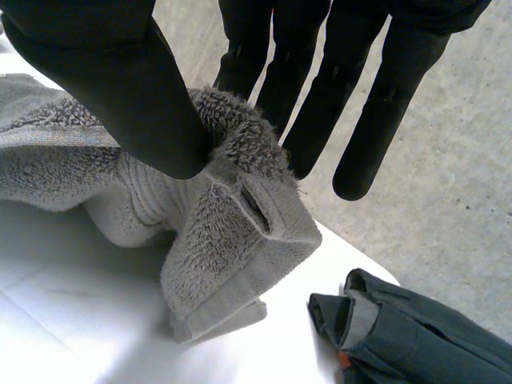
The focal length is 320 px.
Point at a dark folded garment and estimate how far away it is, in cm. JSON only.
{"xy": [399, 337], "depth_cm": 31.5}
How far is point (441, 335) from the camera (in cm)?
34.2
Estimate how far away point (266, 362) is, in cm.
32.6
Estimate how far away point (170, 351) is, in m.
0.283
